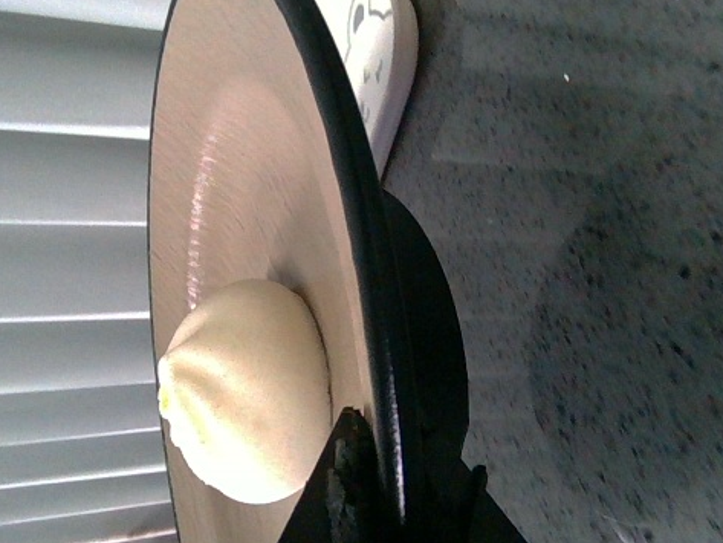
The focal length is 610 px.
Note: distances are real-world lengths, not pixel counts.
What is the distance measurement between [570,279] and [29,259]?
2.201 ft

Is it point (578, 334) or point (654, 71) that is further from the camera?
point (578, 334)

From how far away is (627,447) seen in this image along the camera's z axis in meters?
0.154

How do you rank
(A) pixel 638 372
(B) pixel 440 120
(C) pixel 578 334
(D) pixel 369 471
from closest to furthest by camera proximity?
(D) pixel 369 471
(A) pixel 638 372
(C) pixel 578 334
(B) pixel 440 120

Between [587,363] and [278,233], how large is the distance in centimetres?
9.3

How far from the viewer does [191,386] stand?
5.96 inches

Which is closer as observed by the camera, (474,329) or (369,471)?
(369,471)

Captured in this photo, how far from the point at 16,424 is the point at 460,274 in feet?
2.872

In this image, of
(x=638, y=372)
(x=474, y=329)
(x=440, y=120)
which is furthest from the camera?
(x=440, y=120)

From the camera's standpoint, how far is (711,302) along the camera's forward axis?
13.3 cm

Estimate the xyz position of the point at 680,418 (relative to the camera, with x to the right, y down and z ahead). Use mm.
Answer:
(71, 33, 139)

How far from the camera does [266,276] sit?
19.7cm

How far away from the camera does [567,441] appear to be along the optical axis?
175mm

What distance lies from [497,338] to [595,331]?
48mm

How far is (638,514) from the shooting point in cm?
15.0

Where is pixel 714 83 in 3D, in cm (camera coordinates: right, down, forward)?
(7.4, -3.9, 13.4)

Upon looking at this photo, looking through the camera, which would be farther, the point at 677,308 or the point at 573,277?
the point at 573,277

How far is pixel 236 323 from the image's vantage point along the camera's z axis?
6.12 inches

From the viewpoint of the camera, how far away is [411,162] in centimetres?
27.6

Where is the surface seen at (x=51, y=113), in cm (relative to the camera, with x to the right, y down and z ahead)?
(-26.4, -13.4, 50.0)

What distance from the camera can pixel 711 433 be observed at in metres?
0.132

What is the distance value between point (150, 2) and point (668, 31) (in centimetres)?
41.7

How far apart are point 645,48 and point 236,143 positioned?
0.114 m
